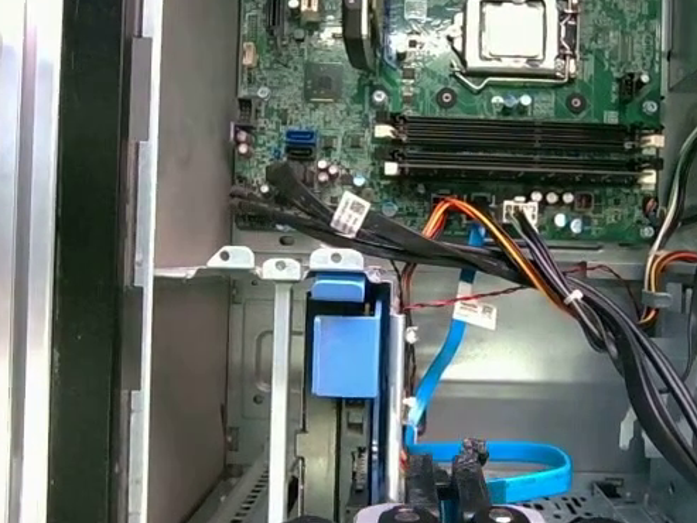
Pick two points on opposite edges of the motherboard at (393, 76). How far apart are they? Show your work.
True size ≈ 24.3 cm
Edge pixels: (240, 75), (661, 78)
Apparent size = √((661 − 240)² + (78 − 75)²) = 421 px
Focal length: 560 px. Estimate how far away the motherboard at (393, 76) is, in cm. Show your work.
Distance = focal length × true size ÷ apparent size = 560 × 24.3 ÷ 421 = 32.3 cm
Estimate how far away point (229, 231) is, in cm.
31.9
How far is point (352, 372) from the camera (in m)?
0.18
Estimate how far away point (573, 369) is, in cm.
34.1
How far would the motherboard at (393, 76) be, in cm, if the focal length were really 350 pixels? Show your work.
Distance = focal length × true size ÷ apparent size = 350 × 24.3 ÷ 421 = 20.2 cm
